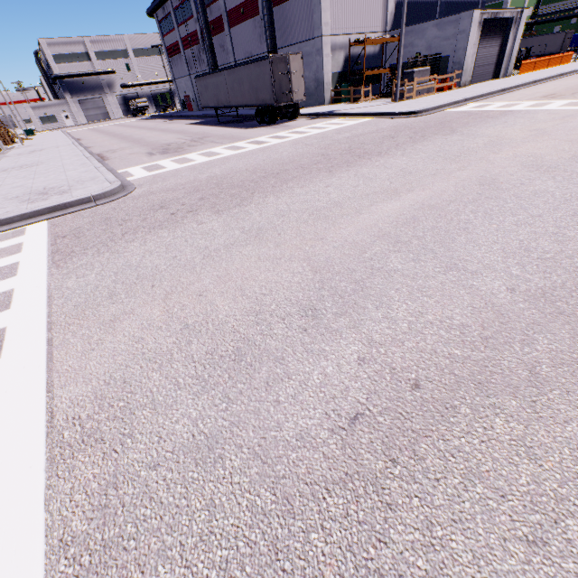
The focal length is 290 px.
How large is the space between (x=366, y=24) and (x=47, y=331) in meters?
34.3

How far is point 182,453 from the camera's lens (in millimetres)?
2475

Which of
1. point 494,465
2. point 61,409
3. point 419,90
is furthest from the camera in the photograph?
point 419,90

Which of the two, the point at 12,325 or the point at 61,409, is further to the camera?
the point at 12,325

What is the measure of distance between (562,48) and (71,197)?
242 feet

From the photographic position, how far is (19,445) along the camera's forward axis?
2721mm

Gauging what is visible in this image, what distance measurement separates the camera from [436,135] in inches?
457

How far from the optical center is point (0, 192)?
11.4m

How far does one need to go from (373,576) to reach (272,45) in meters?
35.0

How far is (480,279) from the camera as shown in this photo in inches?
154

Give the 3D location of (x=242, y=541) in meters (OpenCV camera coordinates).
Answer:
(-0.31, 1.70, 1.95)

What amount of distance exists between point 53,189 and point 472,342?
45.5 feet

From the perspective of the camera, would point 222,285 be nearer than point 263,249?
Yes

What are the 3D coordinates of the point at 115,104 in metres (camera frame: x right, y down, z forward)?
(-41.13, -43.70, 68.38)

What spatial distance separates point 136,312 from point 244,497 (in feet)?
10.1

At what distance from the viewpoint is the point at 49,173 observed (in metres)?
13.8

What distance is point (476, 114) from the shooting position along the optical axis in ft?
48.1

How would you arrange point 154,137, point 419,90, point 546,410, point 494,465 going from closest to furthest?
point 494,465, point 546,410, point 419,90, point 154,137

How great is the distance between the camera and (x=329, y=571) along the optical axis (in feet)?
5.85

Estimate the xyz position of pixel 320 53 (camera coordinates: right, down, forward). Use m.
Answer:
(2.66, -20.08, 24.67)

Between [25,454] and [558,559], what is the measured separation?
410 centimetres

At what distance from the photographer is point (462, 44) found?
23.0m

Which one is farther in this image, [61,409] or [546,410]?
[61,409]
